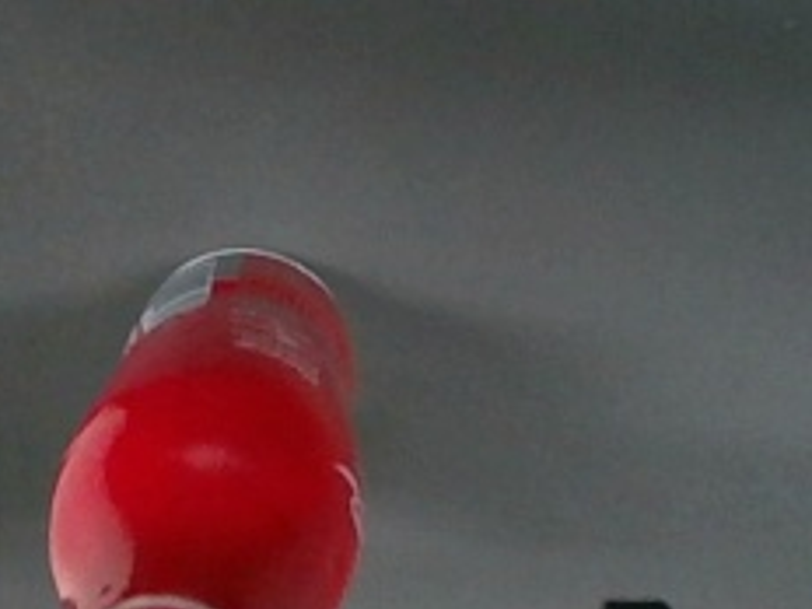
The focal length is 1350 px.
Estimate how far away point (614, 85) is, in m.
0.32
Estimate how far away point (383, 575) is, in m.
0.33
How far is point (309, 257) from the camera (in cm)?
32.3
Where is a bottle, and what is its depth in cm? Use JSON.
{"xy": [204, 533], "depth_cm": 18.5}
